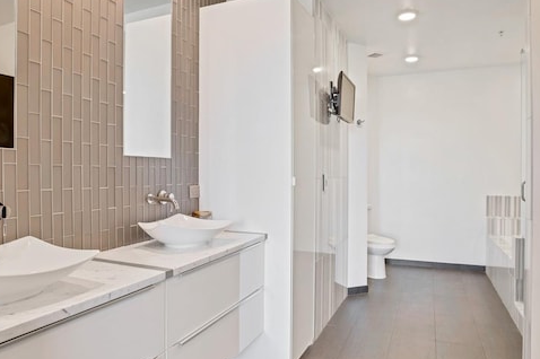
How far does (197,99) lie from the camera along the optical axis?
262cm

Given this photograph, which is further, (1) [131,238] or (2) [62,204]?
(1) [131,238]

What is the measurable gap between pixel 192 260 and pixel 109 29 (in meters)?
1.21

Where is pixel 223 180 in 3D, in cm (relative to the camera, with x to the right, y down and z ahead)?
(-31, 0, 256)

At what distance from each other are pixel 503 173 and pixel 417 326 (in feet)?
9.06

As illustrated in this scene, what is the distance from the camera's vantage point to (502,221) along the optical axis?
16.3 ft

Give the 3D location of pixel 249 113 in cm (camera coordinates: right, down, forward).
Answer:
(-13, -41, 246)

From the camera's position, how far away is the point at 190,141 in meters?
2.56

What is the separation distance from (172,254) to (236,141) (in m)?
0.92

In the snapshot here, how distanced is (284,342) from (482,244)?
148 inches

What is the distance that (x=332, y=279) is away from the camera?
343 centimetres

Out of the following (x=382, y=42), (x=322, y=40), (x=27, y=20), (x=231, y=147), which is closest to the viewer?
(x=27, y=20)

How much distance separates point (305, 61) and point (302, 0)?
0.65 meters

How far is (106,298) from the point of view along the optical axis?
1230 millimetres

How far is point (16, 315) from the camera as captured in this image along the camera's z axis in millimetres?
1009

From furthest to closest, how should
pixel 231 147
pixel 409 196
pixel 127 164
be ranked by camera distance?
pixel 409 196 → pixel 231 147 → pixel 127 164

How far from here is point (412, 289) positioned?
434 cm

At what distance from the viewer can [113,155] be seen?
1954mm

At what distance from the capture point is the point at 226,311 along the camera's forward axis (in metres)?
2.00

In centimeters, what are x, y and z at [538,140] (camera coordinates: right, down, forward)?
(155, -23, 244)

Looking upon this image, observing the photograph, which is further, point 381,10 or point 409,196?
point 409,196

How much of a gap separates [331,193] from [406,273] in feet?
7.37
